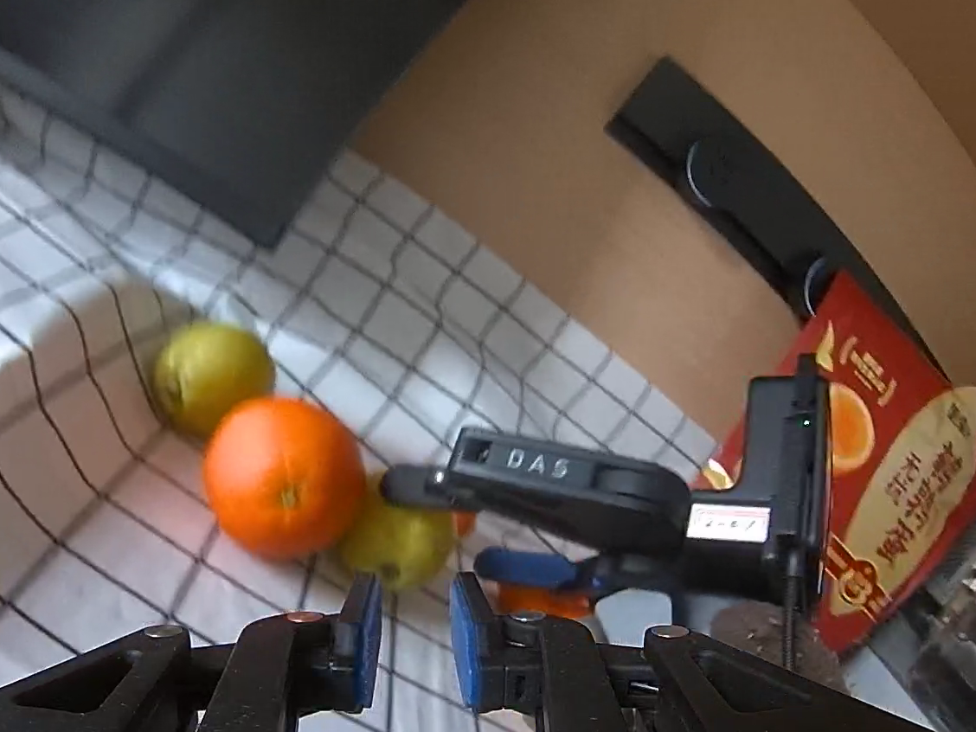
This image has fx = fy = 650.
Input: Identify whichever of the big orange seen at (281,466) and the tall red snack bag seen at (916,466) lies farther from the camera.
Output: The tall red snack bag.
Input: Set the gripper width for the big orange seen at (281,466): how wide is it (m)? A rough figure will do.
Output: Approx. 0.07 metres.
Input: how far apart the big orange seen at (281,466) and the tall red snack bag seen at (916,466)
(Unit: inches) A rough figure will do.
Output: Approx. 20 inches.
